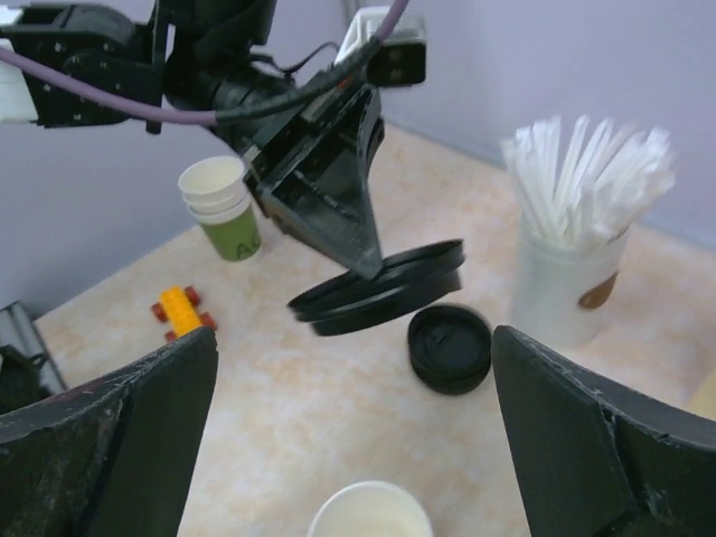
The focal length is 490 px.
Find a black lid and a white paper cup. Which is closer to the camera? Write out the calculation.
Black lid: pixel (448, 335), depth ~ 53.0 cm
White paper cup: pixel (371, 509), depth ~ 37.0 cm
Depths: 37.0 < 53.0
Closer: white paper cup
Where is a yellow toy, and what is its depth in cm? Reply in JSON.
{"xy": [173, 310], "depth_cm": 63.9}
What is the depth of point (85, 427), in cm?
7.8
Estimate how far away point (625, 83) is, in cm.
62.0
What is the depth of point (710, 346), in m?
0.53
